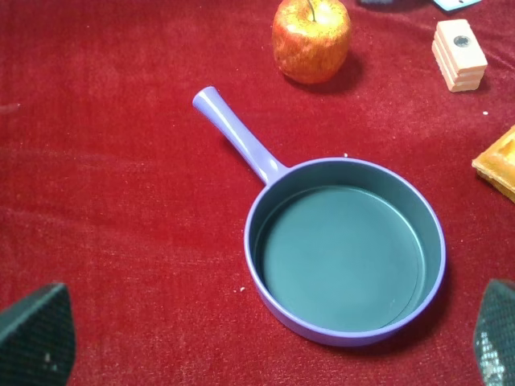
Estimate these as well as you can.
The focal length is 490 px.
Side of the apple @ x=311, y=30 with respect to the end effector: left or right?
right
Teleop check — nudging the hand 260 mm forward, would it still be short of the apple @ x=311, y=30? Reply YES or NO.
YES.
